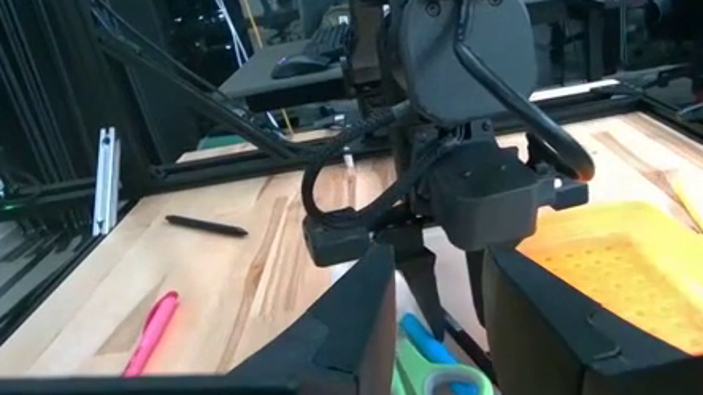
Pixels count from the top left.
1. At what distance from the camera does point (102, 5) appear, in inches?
26.9 inches
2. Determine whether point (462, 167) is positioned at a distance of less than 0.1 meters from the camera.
nope
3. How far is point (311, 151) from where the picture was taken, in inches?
29.9 inches
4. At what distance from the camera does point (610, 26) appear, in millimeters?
2446 millimeters
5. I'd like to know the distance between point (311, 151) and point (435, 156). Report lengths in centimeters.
48.6 centimeters
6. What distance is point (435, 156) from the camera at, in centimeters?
28.7 centimeters
